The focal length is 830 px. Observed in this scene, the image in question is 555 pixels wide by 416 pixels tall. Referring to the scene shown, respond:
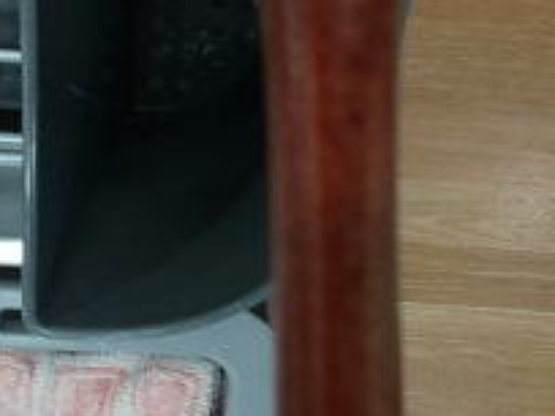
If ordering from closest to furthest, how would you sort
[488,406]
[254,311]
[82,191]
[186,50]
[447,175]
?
[82,191], [254,311], [186,50], [447,175], [488,406]

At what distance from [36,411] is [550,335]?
22.3 cm

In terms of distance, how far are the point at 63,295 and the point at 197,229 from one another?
0.03 metres

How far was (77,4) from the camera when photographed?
14.7 cm

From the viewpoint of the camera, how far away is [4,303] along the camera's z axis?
17.7cm

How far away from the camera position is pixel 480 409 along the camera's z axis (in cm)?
35.9

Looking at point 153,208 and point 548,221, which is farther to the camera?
point 548,221

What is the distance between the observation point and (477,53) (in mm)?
290

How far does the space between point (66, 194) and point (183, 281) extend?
0.087 feet

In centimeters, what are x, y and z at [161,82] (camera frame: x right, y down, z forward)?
(-3.2, -3.5, 22.9)

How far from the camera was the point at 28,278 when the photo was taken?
0.446 ft

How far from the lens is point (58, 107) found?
0.14m

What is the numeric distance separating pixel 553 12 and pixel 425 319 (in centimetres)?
12.7

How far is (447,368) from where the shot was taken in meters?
0.35

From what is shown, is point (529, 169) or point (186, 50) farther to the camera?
point (529, 169)

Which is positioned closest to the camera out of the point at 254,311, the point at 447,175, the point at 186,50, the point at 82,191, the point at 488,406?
the point at 82,191

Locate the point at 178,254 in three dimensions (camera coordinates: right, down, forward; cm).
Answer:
(-1.9, 0.9, 16.0)

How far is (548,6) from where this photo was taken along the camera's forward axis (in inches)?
11.24

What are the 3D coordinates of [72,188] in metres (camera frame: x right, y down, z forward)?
(-0.038, -0.004, 0.155)

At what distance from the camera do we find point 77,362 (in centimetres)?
19.9

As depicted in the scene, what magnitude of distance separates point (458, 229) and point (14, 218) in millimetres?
188

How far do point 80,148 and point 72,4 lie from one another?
2.9 cm
